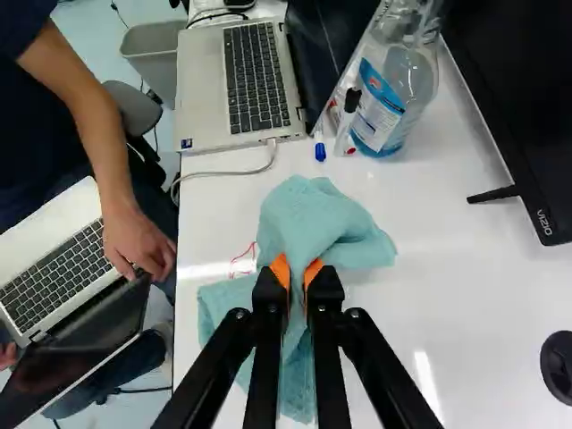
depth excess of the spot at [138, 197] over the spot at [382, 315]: 0.231 metres
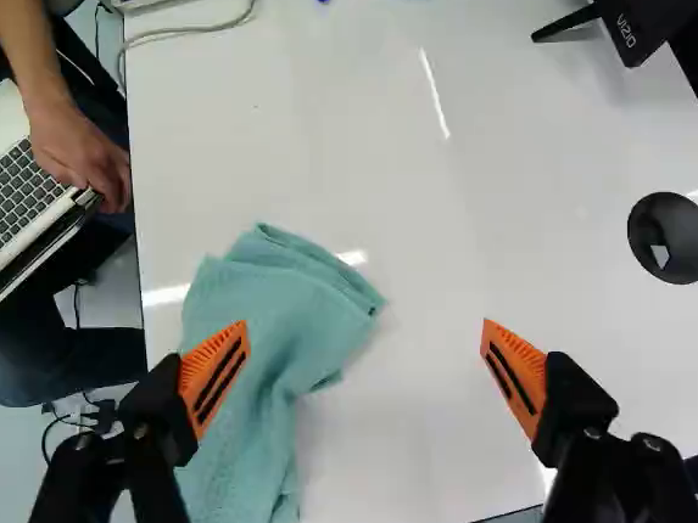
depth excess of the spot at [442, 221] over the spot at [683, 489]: 0.194 metres
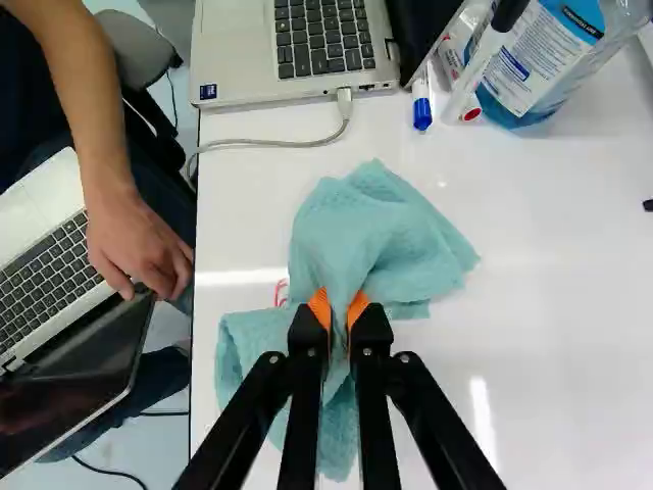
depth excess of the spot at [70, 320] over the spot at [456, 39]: 0.045 metres
